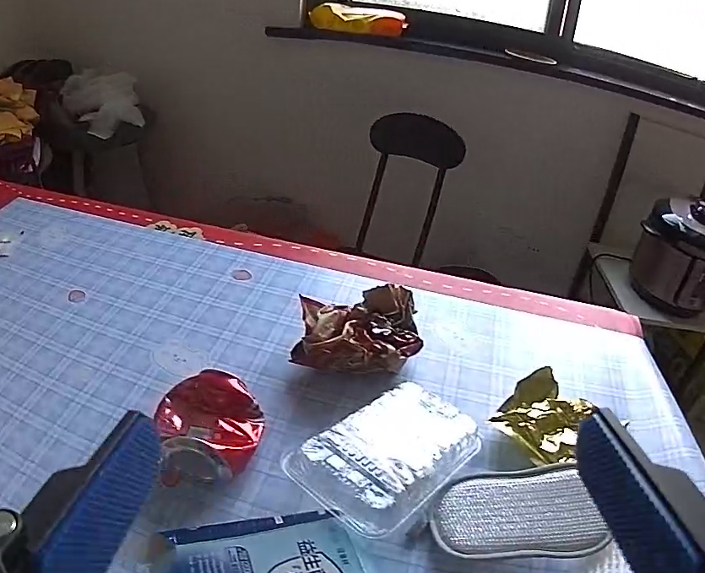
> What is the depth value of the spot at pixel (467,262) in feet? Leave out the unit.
5.3
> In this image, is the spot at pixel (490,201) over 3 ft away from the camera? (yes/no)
yes
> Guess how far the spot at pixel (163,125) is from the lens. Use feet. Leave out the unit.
4.7
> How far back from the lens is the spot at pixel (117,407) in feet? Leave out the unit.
1.6
